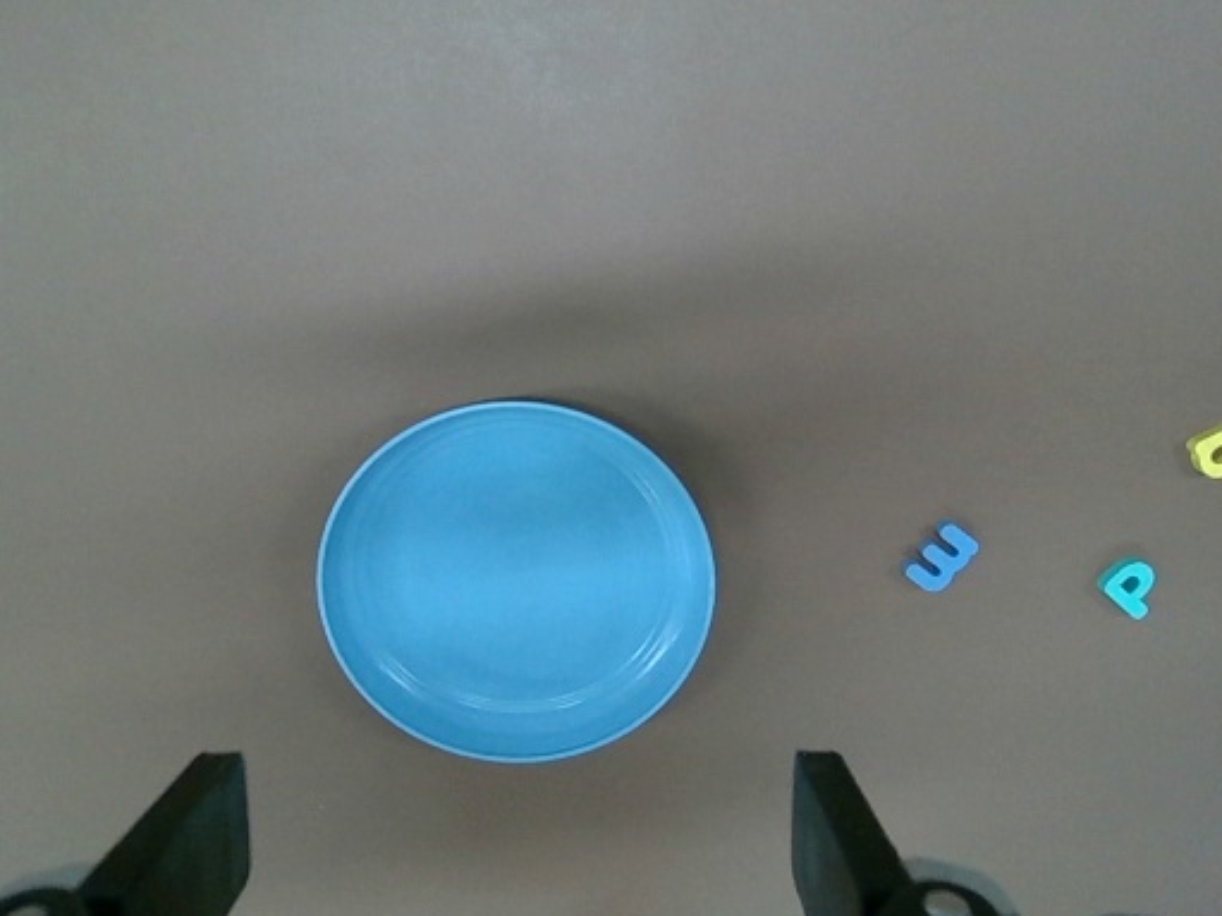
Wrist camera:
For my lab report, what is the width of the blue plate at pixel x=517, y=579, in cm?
19.6 cm

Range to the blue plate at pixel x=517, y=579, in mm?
481 mm

